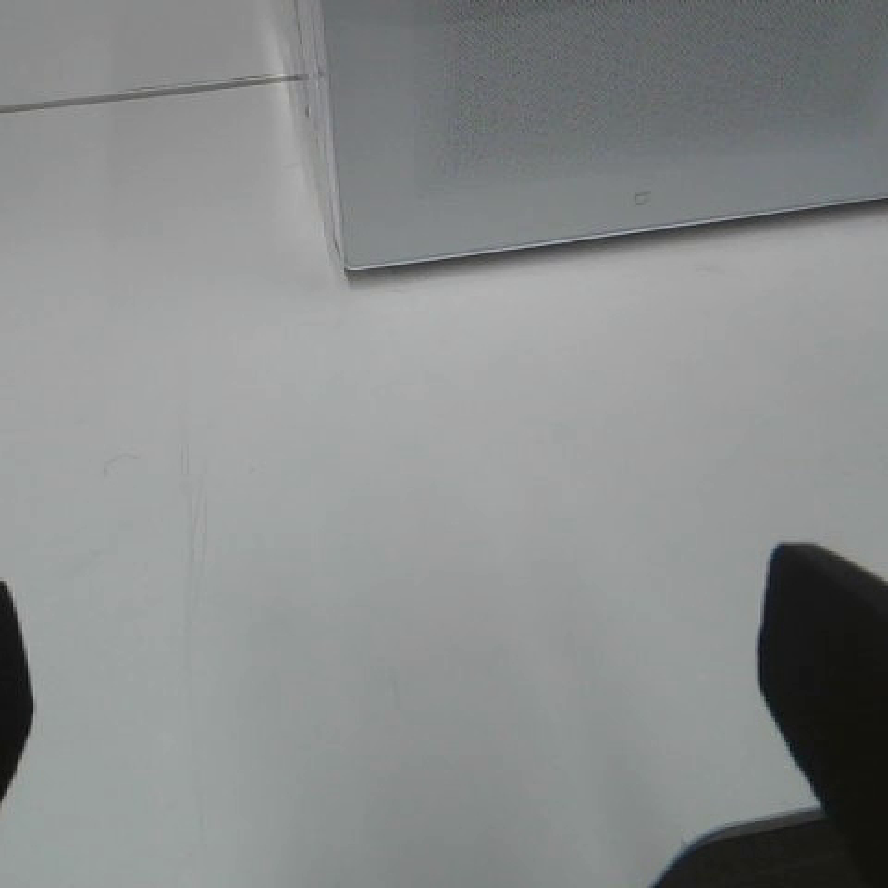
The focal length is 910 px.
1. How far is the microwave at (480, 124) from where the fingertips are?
40.1 centimeters.
